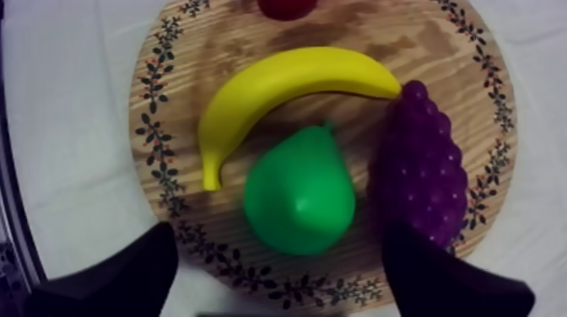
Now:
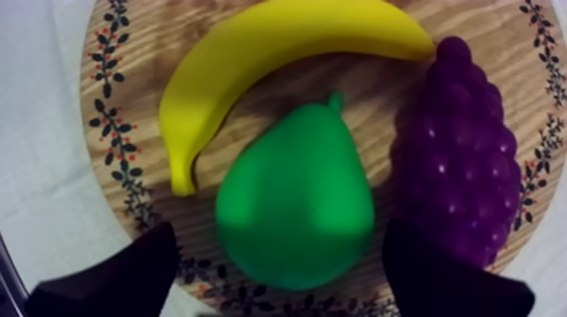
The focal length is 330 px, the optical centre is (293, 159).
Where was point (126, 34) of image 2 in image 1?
[171, 66]
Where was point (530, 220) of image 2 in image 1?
[483, 222]
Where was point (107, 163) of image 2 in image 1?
[148, 163]
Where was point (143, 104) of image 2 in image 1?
[182, 121]
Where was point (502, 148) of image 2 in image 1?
[450, 157]
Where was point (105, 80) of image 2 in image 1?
[151, 99]
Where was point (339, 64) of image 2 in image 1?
[331, 100]
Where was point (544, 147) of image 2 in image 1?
[493, 164]
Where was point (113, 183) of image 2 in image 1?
[152, 179]
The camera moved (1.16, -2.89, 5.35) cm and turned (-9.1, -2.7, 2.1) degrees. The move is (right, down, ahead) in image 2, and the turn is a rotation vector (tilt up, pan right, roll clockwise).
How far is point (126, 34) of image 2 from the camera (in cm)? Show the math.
In image 1: (171, 66)
Lens distortion: too large to triangulate
Depth ≈ 15.4 cm
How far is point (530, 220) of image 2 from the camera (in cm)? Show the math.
In image 1: (483, 222)
Lens distortion: too large to triangulate
Depth ≈ 15.8 cm
